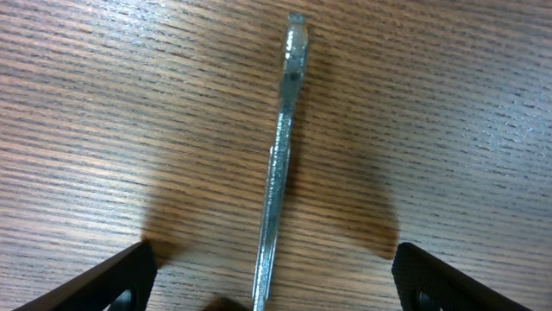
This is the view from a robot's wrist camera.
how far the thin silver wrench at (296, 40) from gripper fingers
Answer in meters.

Approximately 0.068 meters

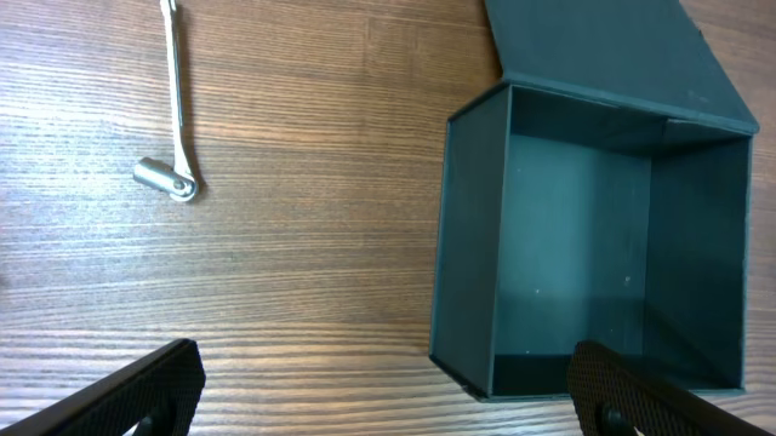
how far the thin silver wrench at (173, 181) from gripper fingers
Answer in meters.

Approximately 0.200 meters

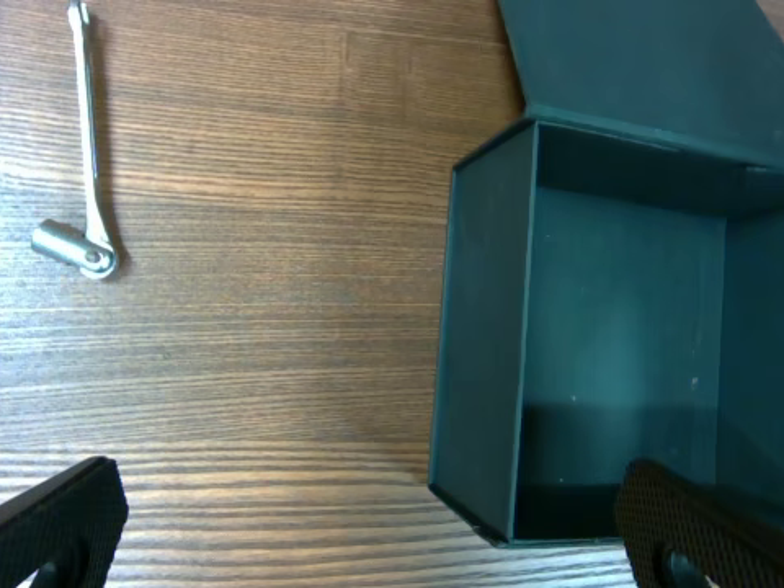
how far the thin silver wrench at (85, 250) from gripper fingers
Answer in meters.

Approximately 0.200 meters

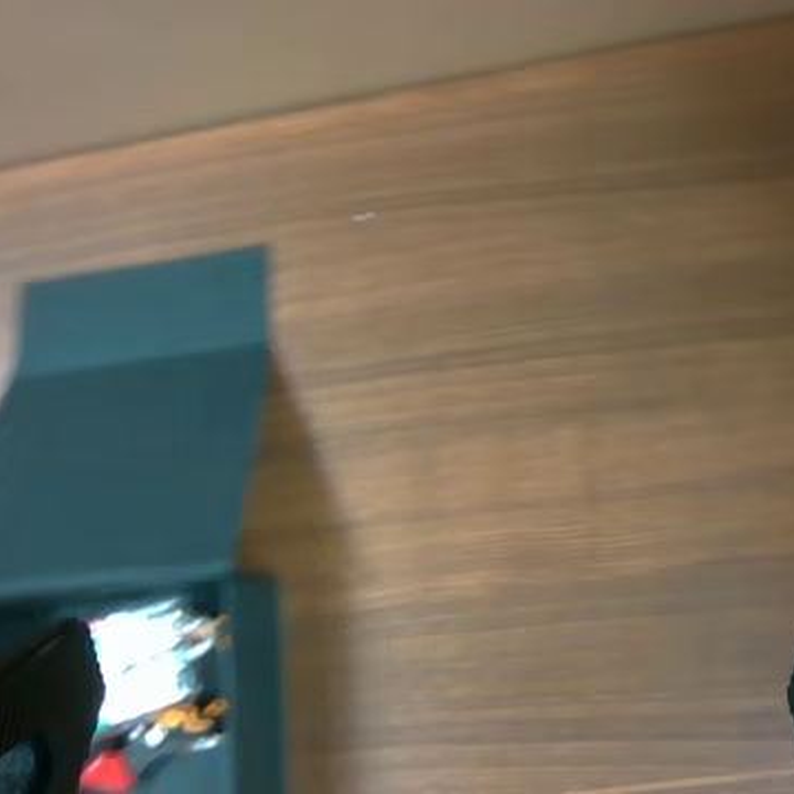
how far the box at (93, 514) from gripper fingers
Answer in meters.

Approximately 0.401 meters

